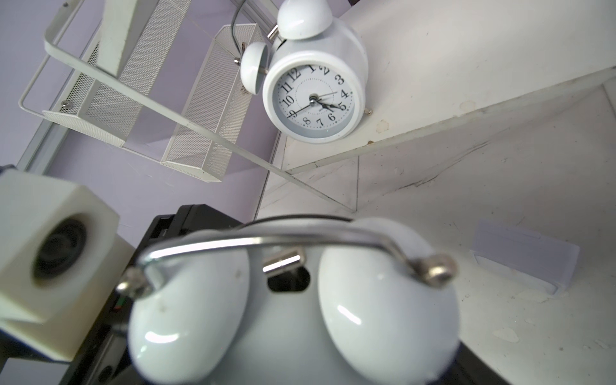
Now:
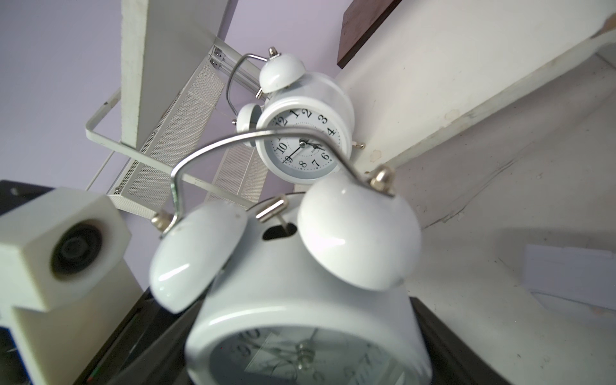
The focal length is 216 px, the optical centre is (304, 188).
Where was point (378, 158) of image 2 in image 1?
[385, 130]
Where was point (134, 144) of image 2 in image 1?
[114, 71]
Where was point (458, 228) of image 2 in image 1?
[427, 194]
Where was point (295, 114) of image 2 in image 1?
[312, 68]
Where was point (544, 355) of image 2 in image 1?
[466, 294]
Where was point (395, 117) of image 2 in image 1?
[408, 90]
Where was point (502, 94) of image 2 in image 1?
[519, 99]
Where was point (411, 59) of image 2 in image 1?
[437, 24]
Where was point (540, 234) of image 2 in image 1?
[490, 208]
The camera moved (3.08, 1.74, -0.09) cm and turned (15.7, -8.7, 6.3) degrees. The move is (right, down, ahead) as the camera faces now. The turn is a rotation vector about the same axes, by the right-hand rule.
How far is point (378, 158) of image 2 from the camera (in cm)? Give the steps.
Same point in image 1: (385, 130)
Lens distortion: small
Corrected for the turn = (385, 130) rotated by (-15.7, 8.7, -6.3) degrees = (417, 178)
Disparity in x = 417 - 378 = 39 px
Pixels from centre = 417 - 304 = 113 px
Depth = (focal length · move right - pixels from centre · move ahead) / disparity = (216 · 3.08 - 113 · (-0.09)) / 39 = (665.28 - (-10.17)) / 39 = 675.45 / 39 = 17.3 cm
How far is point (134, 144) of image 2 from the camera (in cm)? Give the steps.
Same point in image 1: (114, 71)
Lens distortion: small, but non-square pixels can throw off triangulation
Depth by eye ≈ 17.7 cm
